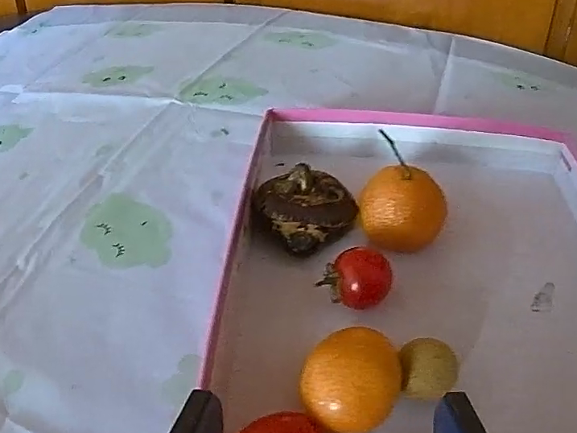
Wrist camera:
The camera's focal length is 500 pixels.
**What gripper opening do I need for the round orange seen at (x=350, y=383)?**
3.6 cm

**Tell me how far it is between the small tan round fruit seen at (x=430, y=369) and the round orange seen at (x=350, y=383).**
3.2 cm

